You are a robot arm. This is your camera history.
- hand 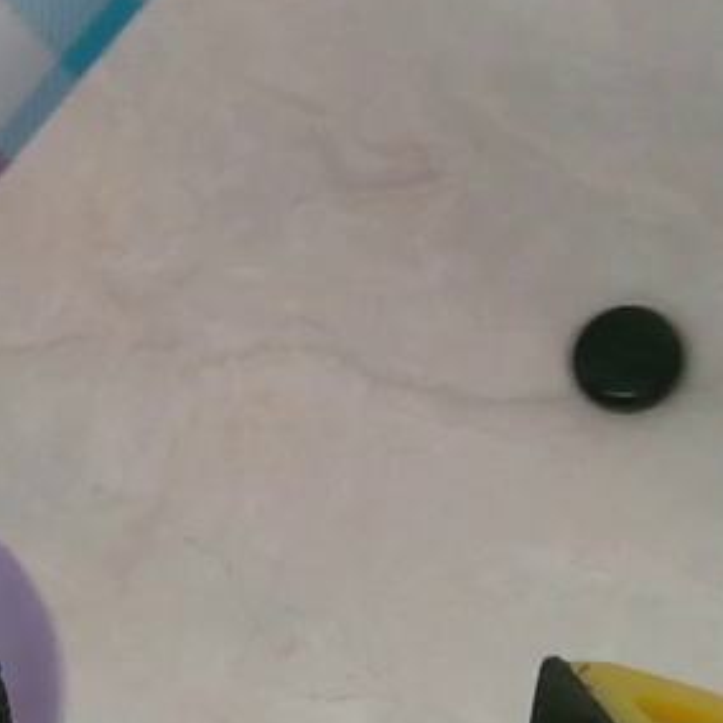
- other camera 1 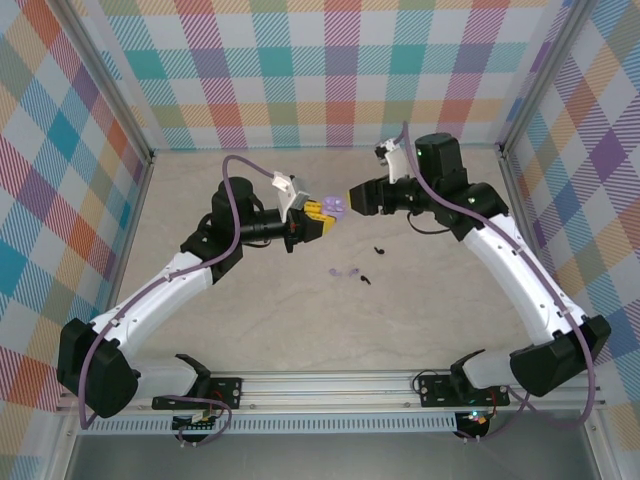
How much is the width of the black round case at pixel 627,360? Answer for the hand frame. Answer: roughly 4.6 cm
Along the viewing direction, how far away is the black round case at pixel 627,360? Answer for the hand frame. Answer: roughly 42.7 cm
